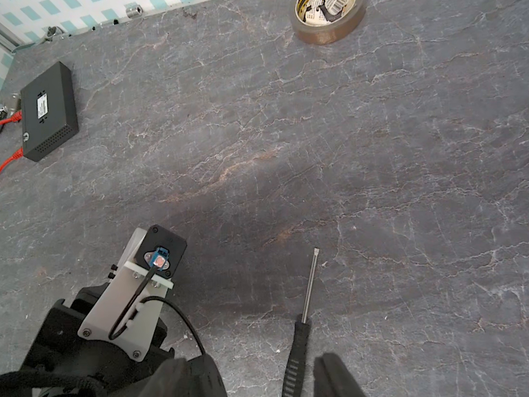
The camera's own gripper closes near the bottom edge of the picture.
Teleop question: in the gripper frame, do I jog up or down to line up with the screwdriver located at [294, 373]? For pointing at the screwdriver located at [294, 373], the required vertical shift in the gripper's own frame is down.
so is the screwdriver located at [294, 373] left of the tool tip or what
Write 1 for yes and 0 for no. 0
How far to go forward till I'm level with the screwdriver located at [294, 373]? The fingertips would come level with the screwdriver located at [294, 373] after a forward move of 147 millimetres.
